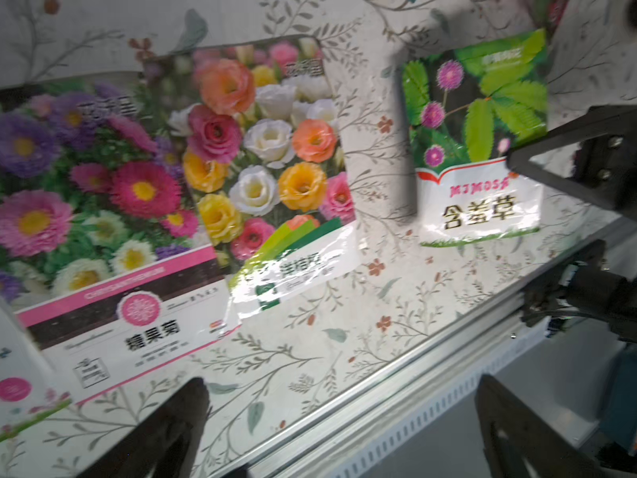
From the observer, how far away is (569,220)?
0.37 metres

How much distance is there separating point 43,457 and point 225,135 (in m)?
0.24

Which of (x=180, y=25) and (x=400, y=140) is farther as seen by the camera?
(x=400, y=140)

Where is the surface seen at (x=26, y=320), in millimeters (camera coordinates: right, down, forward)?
(-174, 46, 173)

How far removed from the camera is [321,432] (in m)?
0.29

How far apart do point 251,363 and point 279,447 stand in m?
0.10

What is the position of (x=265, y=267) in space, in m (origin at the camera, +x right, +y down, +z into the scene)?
(-0.041, 0.022, 0.218)

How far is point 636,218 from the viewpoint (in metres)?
0.17

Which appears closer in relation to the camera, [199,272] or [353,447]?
[199,272]

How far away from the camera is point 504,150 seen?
0.658 ft

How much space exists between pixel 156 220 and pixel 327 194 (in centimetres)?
12.2

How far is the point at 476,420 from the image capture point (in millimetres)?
407

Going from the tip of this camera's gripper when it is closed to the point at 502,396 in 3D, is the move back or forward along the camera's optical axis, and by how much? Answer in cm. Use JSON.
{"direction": "back", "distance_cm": 1.8}

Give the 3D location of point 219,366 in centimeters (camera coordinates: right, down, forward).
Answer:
(-8.1, 9.8, 22.6)

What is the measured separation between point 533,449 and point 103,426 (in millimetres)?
263

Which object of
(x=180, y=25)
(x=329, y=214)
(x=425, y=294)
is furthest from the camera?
(x=425, y=294)

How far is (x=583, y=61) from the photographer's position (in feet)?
0.99

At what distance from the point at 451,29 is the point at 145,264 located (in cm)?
30.3

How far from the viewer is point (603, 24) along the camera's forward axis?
30.0 cm

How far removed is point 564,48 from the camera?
0.29m

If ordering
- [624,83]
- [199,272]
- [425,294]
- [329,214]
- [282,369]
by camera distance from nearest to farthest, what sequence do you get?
[199,272] < [329,214] < [282,369] < [425,294] < [624,83]

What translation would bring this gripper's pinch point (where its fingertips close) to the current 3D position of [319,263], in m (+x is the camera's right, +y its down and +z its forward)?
(-0.005, -0.030, 0.141)

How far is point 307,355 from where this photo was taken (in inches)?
10.12

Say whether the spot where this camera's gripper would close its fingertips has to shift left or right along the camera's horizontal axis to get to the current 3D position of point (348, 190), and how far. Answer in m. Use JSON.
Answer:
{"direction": "right", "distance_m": 0.020}

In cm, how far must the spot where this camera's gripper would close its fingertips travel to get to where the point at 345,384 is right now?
21.4

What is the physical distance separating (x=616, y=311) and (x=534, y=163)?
306 millimetres

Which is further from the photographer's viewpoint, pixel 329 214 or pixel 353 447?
pixel 353 447
